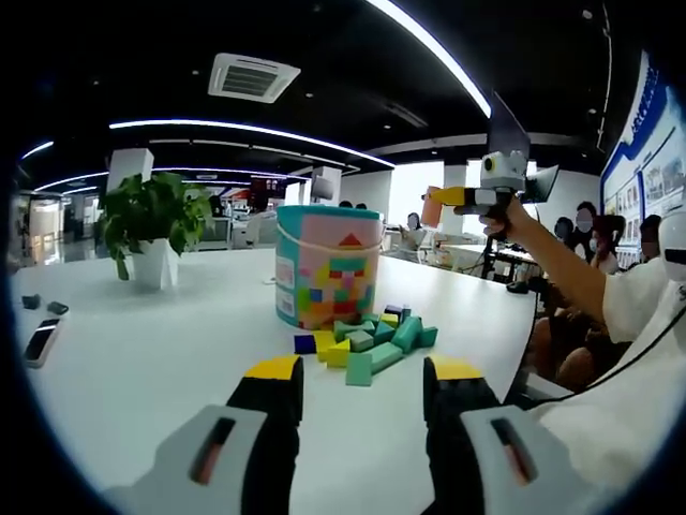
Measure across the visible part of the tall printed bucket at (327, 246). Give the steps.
Physical size ≈ 17.2 cm
Edges: (275, 266), (376, 268)
Apparent size = √((376 - 275)² + (268 - 266)²) = 101 px
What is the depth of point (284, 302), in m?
0.372
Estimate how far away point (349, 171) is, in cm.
642.2
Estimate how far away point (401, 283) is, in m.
0.697
